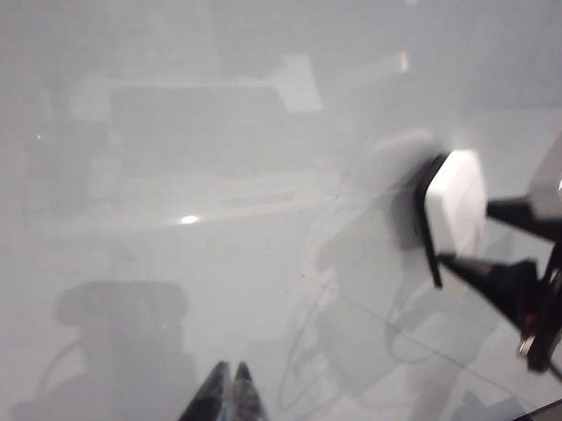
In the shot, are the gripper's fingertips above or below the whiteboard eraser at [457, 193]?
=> The gripper's fingertips appear below the whiteboard eraser at [457, 193] in the shot.
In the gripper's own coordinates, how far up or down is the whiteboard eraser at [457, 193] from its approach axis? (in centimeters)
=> Shift 7cm down.
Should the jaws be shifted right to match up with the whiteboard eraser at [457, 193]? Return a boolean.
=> true
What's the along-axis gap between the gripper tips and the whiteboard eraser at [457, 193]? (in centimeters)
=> 23cm from the fingertips.
